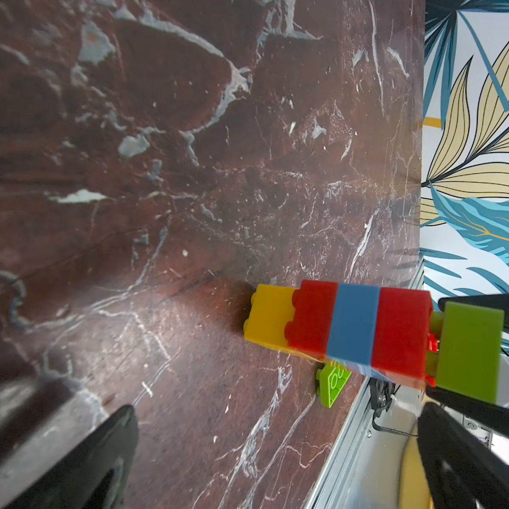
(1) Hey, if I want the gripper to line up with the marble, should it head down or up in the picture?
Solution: up
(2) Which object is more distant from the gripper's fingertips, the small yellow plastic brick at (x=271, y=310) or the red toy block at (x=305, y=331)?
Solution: small yellow plastic brick
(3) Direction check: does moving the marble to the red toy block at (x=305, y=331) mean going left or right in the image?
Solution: right
